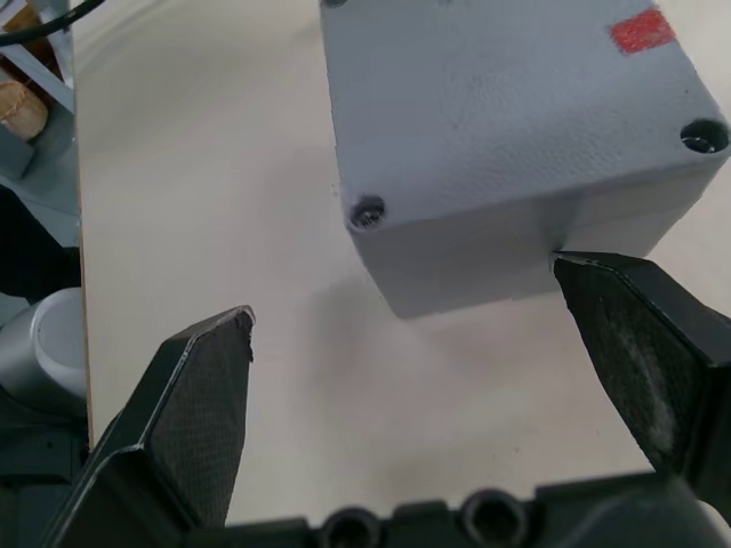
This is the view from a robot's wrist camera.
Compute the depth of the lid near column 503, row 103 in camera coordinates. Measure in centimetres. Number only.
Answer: 9
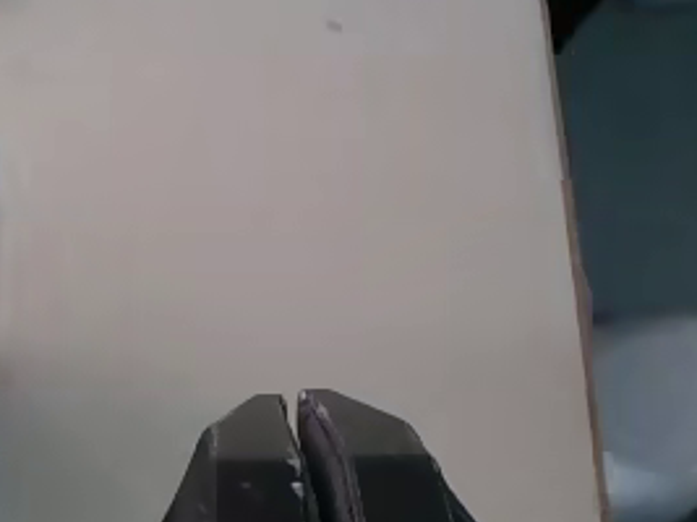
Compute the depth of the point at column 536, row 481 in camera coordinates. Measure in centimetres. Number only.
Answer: 20
